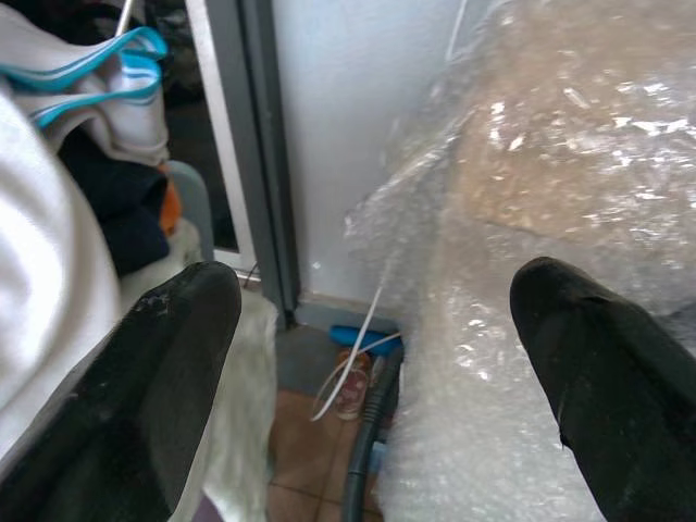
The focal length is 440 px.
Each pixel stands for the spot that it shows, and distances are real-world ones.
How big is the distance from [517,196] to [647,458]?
0.329 ft

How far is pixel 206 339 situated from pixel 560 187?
11.6 centimetres

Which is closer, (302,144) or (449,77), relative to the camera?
(449,77)

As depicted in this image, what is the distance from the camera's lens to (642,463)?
6.2 cm

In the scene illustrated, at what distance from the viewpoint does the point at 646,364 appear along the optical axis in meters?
0.062

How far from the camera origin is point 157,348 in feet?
0.211

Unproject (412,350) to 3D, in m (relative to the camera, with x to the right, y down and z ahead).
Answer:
(0.031, 0.046, 0.228)

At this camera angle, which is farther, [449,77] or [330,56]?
[330,56]

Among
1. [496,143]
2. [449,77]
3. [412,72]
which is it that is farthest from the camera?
[412,72]

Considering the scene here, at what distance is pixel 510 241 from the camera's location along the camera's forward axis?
6.13 inches

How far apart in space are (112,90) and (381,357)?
774 millimetres

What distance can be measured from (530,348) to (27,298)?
183 mm

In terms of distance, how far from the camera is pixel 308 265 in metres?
0.947

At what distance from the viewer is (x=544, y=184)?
0.465 ft

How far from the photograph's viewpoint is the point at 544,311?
0.088 meters

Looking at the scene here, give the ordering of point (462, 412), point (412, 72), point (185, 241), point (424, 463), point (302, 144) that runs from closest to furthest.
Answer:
point (462, 412), point (424, 463), point (185, 241), point (412, 72), point (302, 144)

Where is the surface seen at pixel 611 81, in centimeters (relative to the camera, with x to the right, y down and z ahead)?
(7.5, -5.2, 12.7)

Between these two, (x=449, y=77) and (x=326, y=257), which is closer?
(x=449, y=77)

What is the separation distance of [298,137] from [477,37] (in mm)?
663

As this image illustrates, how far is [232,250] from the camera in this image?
3.369 feet

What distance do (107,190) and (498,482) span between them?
244 millimetres

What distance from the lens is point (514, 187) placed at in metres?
0.147

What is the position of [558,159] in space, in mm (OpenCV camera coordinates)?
(64, -32, 137)
